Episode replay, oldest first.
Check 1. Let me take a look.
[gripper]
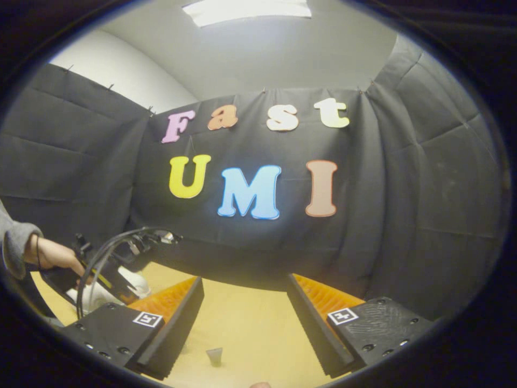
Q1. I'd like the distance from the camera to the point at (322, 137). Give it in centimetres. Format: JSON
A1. {"value_cm": 81.6}

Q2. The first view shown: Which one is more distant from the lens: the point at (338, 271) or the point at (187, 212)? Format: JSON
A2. {"value": "point at (187, 212)"}

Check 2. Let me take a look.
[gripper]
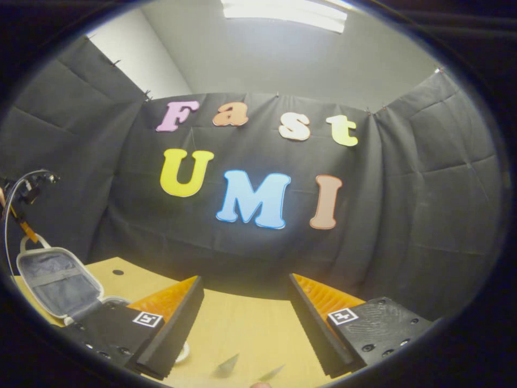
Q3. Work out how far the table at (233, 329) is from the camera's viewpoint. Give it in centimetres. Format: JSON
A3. {"value_cm": 37.5}

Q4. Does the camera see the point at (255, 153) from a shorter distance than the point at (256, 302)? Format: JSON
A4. {"value": false}

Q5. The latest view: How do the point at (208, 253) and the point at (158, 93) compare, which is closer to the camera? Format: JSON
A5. {"value": "point at (208, 253)"}

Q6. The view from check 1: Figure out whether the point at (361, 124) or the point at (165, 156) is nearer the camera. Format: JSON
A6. {"value": "point at (361, 124)"}

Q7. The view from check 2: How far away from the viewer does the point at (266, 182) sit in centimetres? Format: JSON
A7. {"value_cm": 82.5}

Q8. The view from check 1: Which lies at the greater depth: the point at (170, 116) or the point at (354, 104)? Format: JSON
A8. {"value": "point at (170, 116)"}

